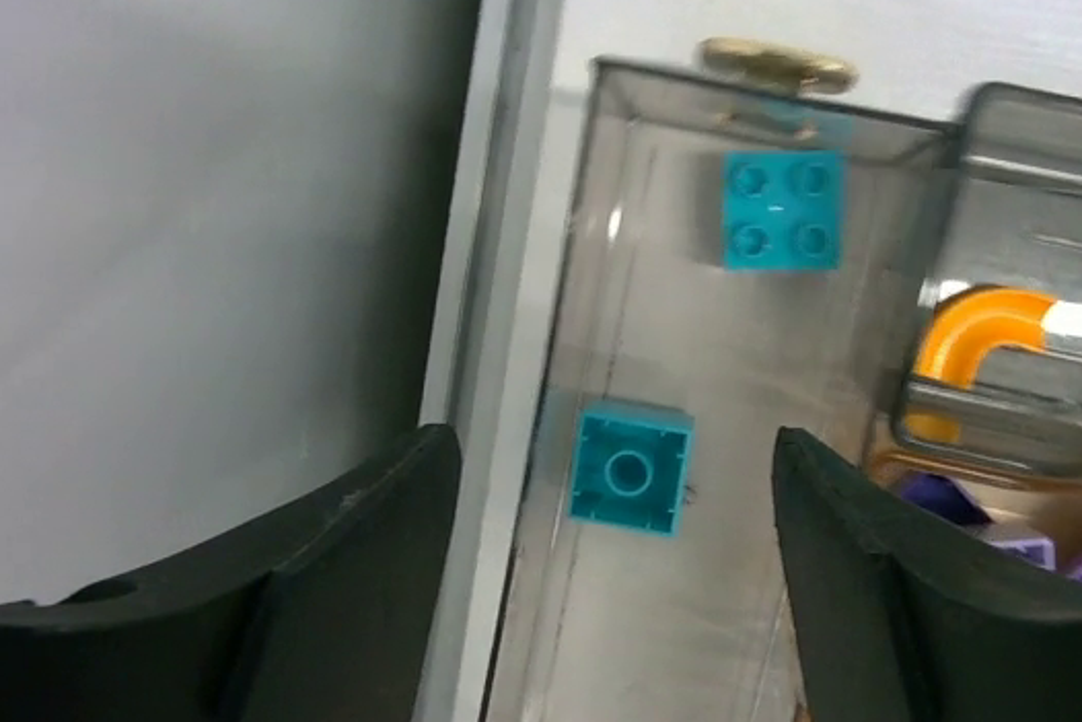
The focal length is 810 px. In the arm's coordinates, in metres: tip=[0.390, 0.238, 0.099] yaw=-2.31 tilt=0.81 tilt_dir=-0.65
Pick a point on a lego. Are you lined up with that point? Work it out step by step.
Lego: at (630, 447)
Spot straight below the gripper: (656, 381)
Offset right in the picture ≈ -0.006 m
Offset up in the picture ≈ -0.016 m
Picture right, in the arm's axes = (cos(yaw), sin(yaw)) = (cos(-2.31), sin(-2.31)) = (-0.674, -0.739)
Picture up, in the arm's axes = (-sin(yaw), cos(yaw)) = (0.739, -0.674)
Move = offset right · picture right + offset up · picture up = -0.006 · (-0.674, -0.739) + (-0.016) · (0.739, -0.674) = (-0.008, 0.015) m
New position = tip + move = (0.390, 0.238) + (-0.008, 0.015) = (0.382, 0.253) m
Distance to move = √((-0.008)² + 0.015²) = 0.017 m
Lined up (within 0.02 m)? 0.017 < 0.02, so yes
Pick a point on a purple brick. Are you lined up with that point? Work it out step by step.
Purple brick: at (932, 492)
Spot straight below the gripper: (656, 381)
Offset right in the picture ≈ 0.079 m
Offset up in the picture ≈ -0.030 m
Picture right, in the arm's axes = (cos(yaw), sin(yaw)) = (cos(-2.31), sin(-2.31)) = (-0.674, -0.739)
Picture up, in the arm's axes = (-sin(yaw), cos(yaw)) = (0.739, -0.674)
Move = offset right · picture right + offset up · picture up = 0.079 · (-0.674, -0.739) + (-0.030) · (0.739, -0.674) = (-0.075, -0.038) m
New position = tip + move = (0.390, 0.238) + (-0.075, -0.038) = (0.315, 0.200) m
Distance to move = √((-0.075)² + (-0.038)²) = 0.084 m
Lined up (within 0.02 m)? 0.084 ≥ 0.02, so no
